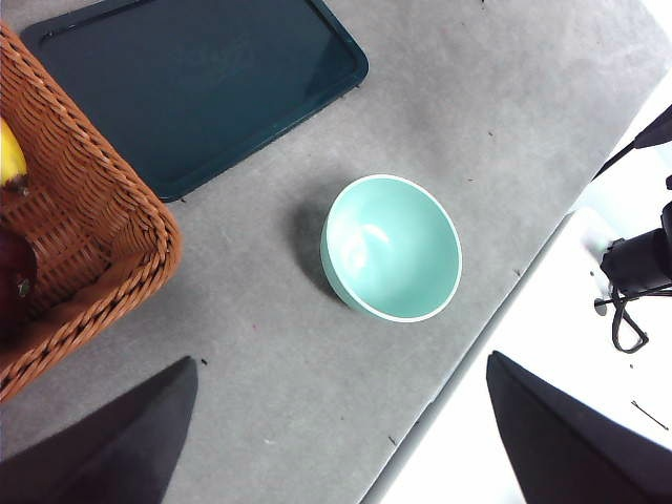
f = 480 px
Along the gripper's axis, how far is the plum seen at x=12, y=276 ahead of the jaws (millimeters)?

139 millimeters

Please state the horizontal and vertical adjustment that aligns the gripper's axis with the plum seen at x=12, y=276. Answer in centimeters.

18.5 centimeters left / 3.5 centimeters down

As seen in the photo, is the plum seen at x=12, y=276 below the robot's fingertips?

no

